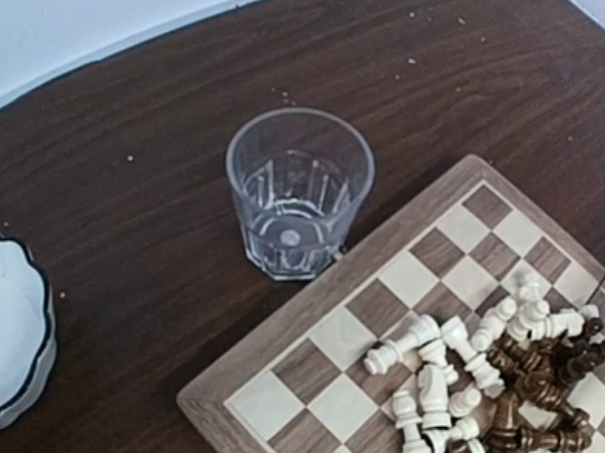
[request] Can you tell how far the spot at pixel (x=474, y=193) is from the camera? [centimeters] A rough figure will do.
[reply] 38 cm
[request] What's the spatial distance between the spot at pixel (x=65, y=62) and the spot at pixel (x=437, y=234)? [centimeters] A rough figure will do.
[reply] 38 cm
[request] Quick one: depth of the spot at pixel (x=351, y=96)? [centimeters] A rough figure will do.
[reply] 45 cm
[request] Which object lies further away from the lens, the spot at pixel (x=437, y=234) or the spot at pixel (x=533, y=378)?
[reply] the spot at pixel (x=437, y=234)
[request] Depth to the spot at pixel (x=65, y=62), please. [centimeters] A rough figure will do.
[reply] 46 cm
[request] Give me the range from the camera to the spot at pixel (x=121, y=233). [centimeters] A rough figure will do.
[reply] 36 cm
